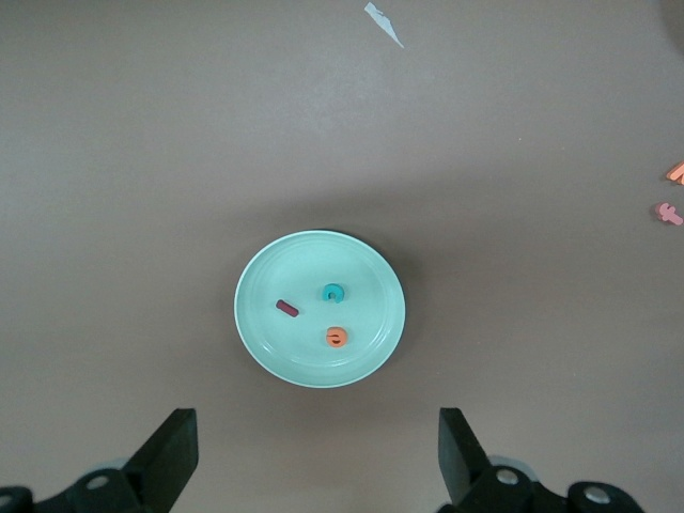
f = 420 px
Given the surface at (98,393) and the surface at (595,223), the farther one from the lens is the surface at (98,393).
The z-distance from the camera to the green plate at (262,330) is 50.4 cm.
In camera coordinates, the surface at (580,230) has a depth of 47.3 cm.
